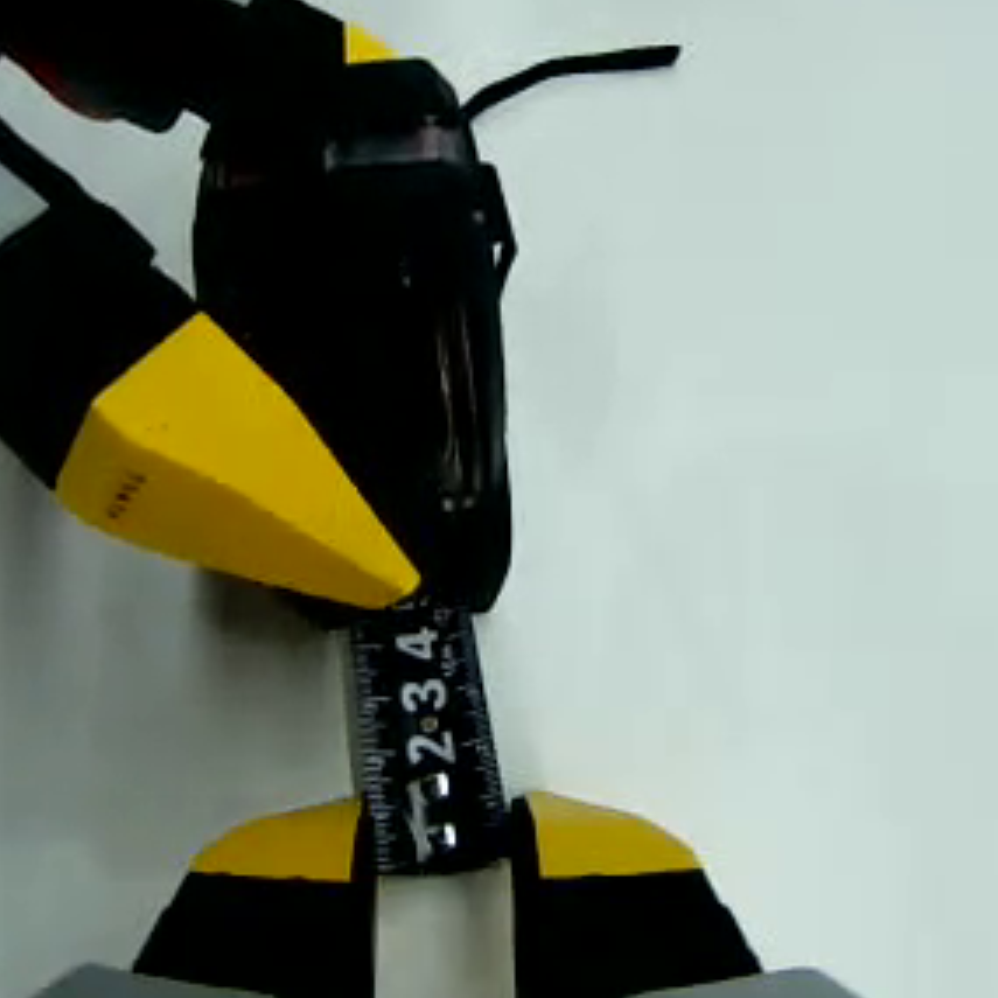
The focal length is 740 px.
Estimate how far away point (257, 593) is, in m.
0.150
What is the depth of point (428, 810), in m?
0.111
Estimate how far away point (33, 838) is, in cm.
12.1
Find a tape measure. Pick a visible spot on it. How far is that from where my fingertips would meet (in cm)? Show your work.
Where the fingertips would meet: pixel (472, 791), depth ~ 12.5 cm
Tape measure: pixel (428, 775), depth ~ 11.4 cm
Forward = object depth - fingertip depth = 11.4 - 12.5 = -1.1 cm
Right of the fingertips ~ -0.8 cm
Down from the fingertips ~ -0.9 cm
Straight-line distance = sqrt(forward**2 + right**2 + down**2) = sqrt((-1.1)**2 + (-0.8)**2 + (-0.9)**2) = 1.6 cm
